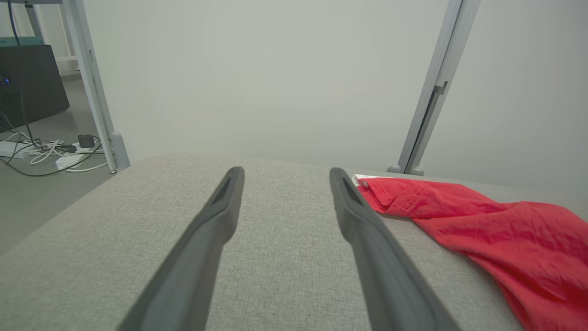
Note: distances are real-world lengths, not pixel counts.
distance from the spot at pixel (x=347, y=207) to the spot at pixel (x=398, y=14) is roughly 613 millimetres
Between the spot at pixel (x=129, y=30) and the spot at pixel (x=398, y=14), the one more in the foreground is the spot at pixel (x=398, y=14).
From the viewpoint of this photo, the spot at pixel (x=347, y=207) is 79 millimetres away.
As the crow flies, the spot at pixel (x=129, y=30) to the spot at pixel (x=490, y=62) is 953 millimetres.
